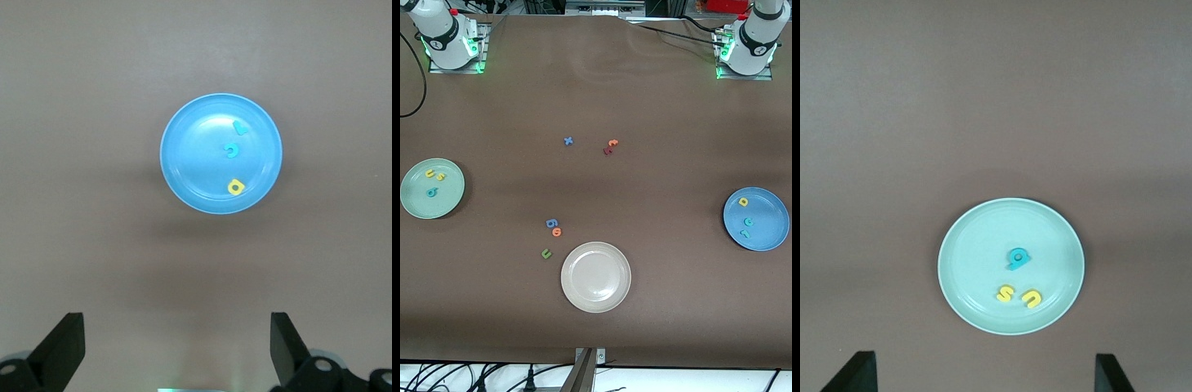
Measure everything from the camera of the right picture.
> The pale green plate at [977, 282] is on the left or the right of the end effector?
left
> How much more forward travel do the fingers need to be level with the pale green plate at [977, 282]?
14in
